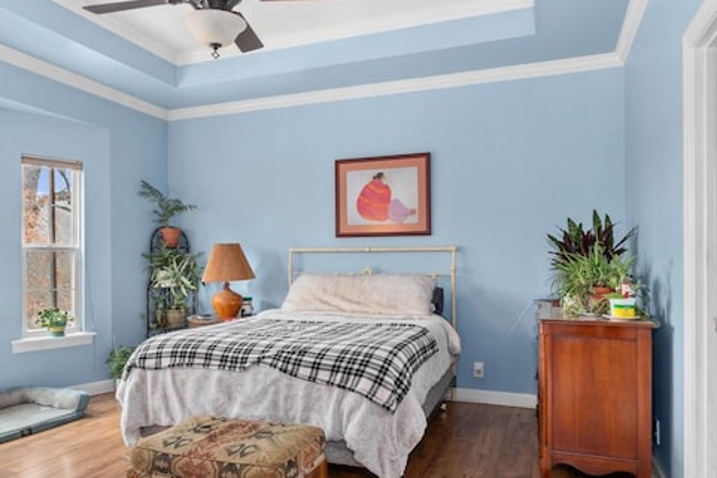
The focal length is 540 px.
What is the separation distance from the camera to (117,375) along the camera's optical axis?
4.52 metres

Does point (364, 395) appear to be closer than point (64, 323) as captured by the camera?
Yes

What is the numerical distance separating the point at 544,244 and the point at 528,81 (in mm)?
1284

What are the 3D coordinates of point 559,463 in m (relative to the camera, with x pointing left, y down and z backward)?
(-1.05, 1.17, -2.78)

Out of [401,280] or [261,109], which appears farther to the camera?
[261,109]

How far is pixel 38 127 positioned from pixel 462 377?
13.1ft

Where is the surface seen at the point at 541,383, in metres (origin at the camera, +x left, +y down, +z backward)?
(-0.93, 0.74, -2.73)

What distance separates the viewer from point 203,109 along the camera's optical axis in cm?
528

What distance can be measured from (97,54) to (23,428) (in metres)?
2.62

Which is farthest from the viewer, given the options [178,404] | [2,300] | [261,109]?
[261,109]

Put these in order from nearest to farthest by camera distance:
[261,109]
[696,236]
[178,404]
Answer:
[696,236]
[178,404]
[261,109]

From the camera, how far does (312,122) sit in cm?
489

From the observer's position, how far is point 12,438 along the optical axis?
3.34 metres

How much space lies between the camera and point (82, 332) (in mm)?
4559

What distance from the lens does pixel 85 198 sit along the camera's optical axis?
15.3ft

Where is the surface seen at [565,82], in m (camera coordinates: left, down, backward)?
(-1.58, -1.19, -4.19)

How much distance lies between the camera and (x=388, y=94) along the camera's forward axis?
4625 mm

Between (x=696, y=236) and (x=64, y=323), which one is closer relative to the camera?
(x=696, y=236)

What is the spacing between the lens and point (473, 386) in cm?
431

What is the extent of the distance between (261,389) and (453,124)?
2726 millimetres

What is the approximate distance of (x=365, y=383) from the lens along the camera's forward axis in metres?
2.56

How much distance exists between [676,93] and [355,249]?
2769mm

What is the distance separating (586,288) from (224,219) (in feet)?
11.4
